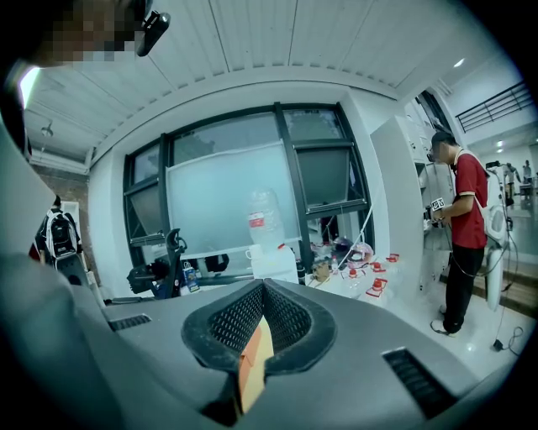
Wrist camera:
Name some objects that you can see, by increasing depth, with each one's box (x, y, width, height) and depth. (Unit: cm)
1. white mug: [245, 244, 17, 16], 83.7 cm
2. clear plastic water jug: [248, 188, 36, 65], 85.9 cm

